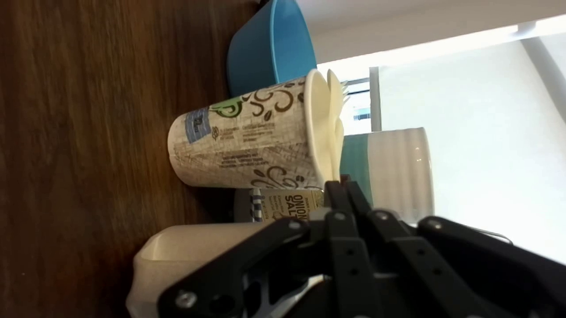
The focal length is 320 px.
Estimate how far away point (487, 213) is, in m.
1.079
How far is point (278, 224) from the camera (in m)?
0.121
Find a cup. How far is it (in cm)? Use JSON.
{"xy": [248, 142], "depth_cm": 21.5}
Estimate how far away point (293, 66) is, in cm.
44.1
